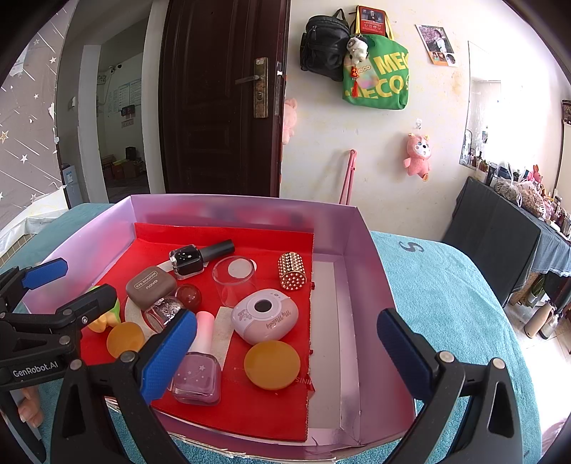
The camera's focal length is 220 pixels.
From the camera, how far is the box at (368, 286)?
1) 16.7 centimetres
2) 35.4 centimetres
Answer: 1
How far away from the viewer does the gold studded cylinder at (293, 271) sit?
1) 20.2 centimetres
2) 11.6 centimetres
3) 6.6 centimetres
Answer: 1
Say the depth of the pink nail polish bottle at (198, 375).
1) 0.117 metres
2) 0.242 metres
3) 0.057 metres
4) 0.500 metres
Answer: 1
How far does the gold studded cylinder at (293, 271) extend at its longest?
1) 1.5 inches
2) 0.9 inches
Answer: 1
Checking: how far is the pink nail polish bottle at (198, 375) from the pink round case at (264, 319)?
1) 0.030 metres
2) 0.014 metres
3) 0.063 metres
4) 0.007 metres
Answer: 3
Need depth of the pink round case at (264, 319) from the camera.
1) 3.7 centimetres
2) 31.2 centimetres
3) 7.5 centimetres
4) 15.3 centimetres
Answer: 4
